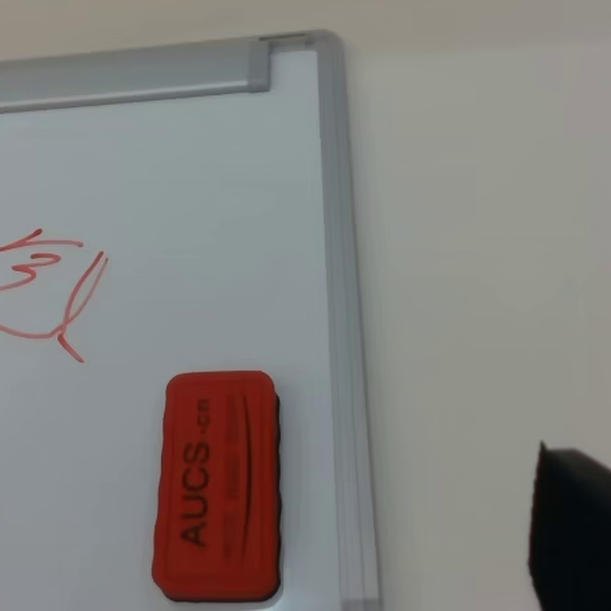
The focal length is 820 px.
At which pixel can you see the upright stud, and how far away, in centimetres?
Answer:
Not found.
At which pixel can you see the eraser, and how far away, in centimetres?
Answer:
215,482, 39 cm
